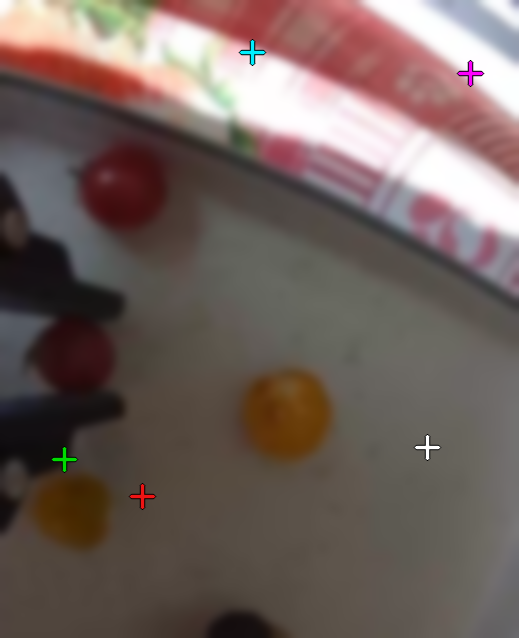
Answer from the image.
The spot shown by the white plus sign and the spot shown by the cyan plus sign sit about 14 cm from each other.
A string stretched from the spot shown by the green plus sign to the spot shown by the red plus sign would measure 5 cm.
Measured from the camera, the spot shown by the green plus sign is 9 cm away.
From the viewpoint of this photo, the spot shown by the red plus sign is 13 cm away.
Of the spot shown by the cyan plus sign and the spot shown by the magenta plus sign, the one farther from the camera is the spot shown by the magenta plus sign.
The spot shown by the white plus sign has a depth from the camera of 17 cm.
